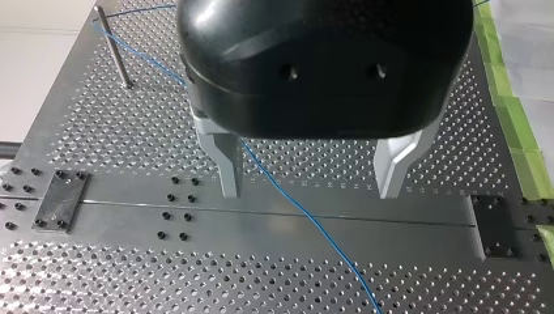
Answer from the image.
The estimated depth of the spot at pixel (494, 110) from the camera is 70.1 centimeters.
The camera sees the spot at pixel (64, 42) at a depth of 173.7 centimeters.
From the viewpoint of this photo, the perforated table at (130, 131) is 65.2 centimeters away.
The distance separating the perforated table at (130, 131) and the upright post at (111, 45) is roughly 13.8 centimeters.
From the camera's viewpoint, the farther of the spot at pixel (520, 43) and the upright post at (111, 45) is the spot at pixel (520, 43).
By my estimate, the spot at pixel (111, 166) is 61.3 centimeters from the camera.
The spot at pixel (39, 276) appears at a camera distance of 51.6 centimeters.
From the viewpoint of this photo, the spot at pixel (234, 245) is 54.8 centimeters away.
